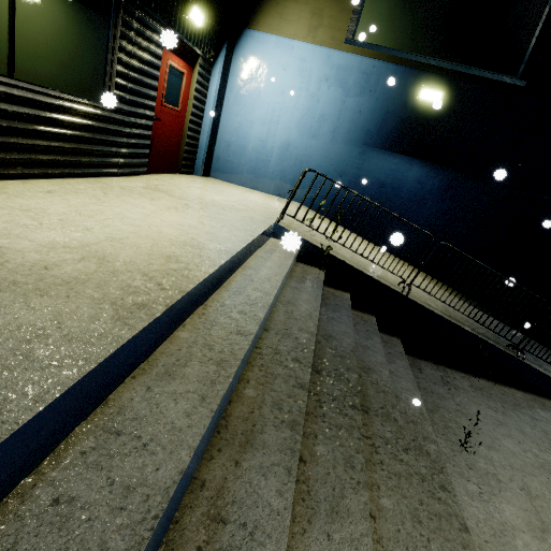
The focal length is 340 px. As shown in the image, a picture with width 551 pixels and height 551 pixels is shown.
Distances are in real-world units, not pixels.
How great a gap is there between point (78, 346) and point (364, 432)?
8.10ft

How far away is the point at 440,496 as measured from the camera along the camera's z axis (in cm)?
292

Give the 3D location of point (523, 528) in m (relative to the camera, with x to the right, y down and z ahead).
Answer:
(2.22, 2.26, 3.13)

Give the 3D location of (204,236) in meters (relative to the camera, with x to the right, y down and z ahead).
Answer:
(-0.77, -0.42, 3.71)

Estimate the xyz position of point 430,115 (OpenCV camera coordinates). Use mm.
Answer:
(3523, -3651, 7741)

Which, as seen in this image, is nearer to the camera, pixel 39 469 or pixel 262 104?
pixel 39 469

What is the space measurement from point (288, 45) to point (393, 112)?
9.45 feet

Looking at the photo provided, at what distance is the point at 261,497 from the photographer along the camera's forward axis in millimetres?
1694

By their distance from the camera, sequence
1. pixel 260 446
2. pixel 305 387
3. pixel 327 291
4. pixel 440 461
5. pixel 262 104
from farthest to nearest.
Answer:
pixel 262 104 → pixel 327 291 → pixel 440 461 → pixel 305 387 → pixel 260 446

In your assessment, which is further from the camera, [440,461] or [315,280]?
[315,280]

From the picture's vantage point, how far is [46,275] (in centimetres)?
207

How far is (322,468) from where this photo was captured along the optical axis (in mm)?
2264

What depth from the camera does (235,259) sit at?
3524 millimetres

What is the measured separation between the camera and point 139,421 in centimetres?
159

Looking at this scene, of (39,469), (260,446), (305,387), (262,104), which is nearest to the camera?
(39,469)

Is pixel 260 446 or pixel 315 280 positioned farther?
pixel 315 280

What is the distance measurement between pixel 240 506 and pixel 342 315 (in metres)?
3.31

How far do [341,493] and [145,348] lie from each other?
147 centimetres

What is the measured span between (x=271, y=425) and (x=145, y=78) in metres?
5.77

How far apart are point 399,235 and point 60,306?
12.4 feet

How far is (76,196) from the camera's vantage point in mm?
3913

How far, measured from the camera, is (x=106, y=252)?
2.62 metres

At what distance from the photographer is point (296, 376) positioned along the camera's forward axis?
2.69 m
